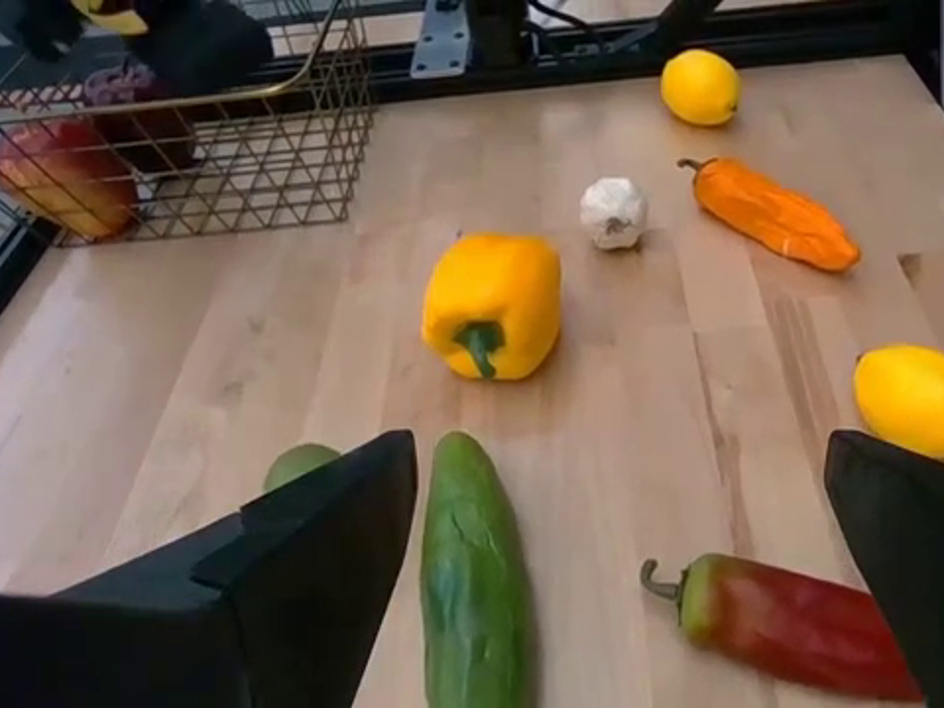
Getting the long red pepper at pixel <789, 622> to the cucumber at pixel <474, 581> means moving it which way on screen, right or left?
left

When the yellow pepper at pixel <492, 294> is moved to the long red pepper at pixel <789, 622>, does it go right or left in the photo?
right

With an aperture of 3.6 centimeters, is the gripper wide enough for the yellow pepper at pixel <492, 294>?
no

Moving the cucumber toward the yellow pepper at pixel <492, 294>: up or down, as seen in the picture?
up

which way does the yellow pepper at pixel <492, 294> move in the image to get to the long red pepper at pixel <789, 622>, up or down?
down

